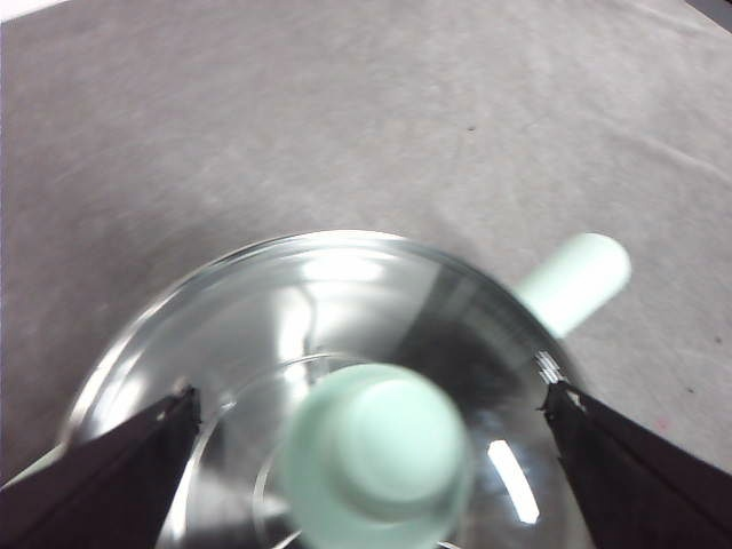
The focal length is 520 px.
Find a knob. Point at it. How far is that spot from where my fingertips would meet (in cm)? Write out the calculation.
Where the fingertips would meet: pixel (378, 399), depth ≈ 12.3 cm
Knob: pixel (379, 455), depth ≈ 11.0 cm
Ahead = object depth − fingertip depth = 11.0 − 12.3 = -1.3 cm
Right of the fingertips ≈ 0.0 cm
Down from the fingertips ≈ 0.9 cm
Distance = √(ahead² + right² + down²) = √((-1.3)² + 0.0² + 0.9²) = 1.6 cm
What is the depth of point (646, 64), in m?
0.517
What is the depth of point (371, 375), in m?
0.122
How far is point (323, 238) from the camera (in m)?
0.172
